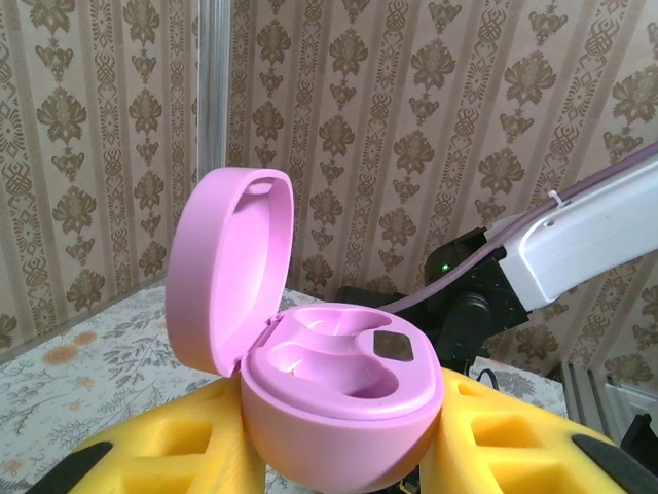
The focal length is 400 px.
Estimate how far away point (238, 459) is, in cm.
6.6
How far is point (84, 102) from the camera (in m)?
0.558
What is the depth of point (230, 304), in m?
0.090
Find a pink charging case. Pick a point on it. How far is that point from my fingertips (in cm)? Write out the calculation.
Where the fingertips would meet: pixel (340, 394), depth ≈ 9.4 cm
Pink charging case: pixel (341, 378), depth ≈ 8.0 cm
Ahead = object depth - fingertip depth = 8.0 - 9.4 = -1.4 cm
Right of the fingertips ≈ 0.0 cm
Down from the fingertips ≈ -0.8 cm
Straight-line distance = sqrt(ahead^2 + right^2 + down^2) = sqrt((-1.4)^2 + 0.0^2 + (-0.8)^2) = 1.6 cm
